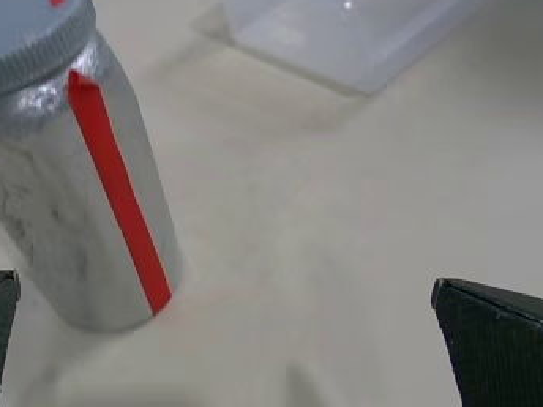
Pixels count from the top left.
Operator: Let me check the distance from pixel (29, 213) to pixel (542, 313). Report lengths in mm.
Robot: 142
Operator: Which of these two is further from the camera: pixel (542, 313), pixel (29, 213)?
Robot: pixel (29, 213)
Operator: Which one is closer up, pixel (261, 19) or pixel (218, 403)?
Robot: pixel (218, 403)
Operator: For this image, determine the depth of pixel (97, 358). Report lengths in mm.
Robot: 206
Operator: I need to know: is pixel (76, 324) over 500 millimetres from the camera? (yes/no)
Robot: No.
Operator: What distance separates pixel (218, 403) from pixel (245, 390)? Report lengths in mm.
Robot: 9
